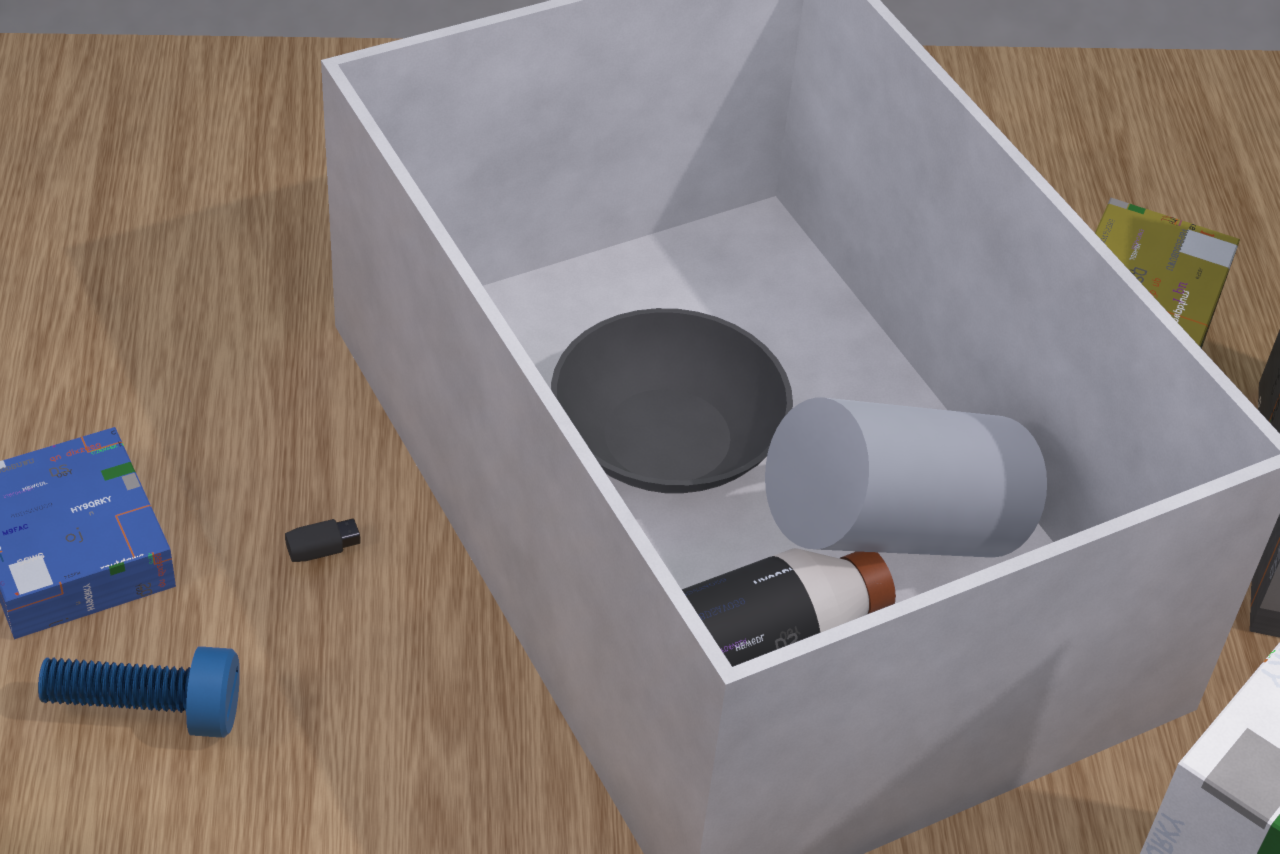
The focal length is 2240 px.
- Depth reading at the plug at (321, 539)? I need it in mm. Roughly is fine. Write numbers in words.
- One thousand twenty-seven millimetres.
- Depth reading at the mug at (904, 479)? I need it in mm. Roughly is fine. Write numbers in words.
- Nine hundred fifty-seven millimetres.
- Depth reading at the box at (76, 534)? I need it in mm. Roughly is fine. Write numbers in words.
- Nine hundred ninety-nine millimetres.
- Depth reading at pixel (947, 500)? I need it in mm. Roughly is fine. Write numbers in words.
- Nine hundred seventy-five millimetres.
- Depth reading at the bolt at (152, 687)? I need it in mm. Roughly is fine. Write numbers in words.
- Nine hundred fifty millimetres.
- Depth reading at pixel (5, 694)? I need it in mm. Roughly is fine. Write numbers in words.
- Nine hundred seventy-three millimetres.
